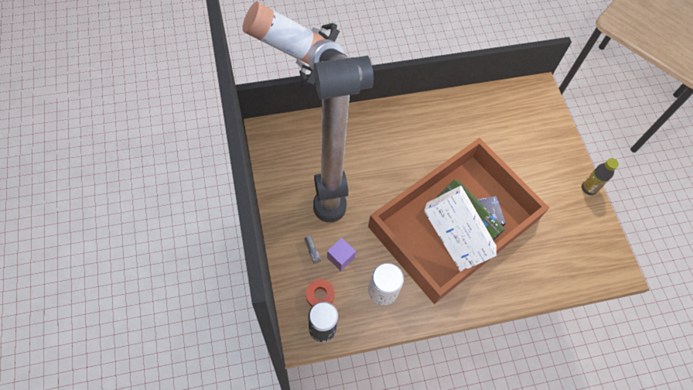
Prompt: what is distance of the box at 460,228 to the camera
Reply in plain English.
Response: Around 1.39 meters.

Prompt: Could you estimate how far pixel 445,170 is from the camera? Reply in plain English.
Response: 1.55 meters, roughly.

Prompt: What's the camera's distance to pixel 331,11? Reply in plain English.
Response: The depth is 2.68 meters.

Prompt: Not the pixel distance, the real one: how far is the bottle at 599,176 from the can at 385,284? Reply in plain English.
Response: Around 0.64 meters, point to point.

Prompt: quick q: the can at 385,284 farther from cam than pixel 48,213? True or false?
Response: false

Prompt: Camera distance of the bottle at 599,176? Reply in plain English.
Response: Looks like 1.52 meters.

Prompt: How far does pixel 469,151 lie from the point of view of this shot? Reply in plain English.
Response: Pixel 469,151 sits about 1.57 meters away.

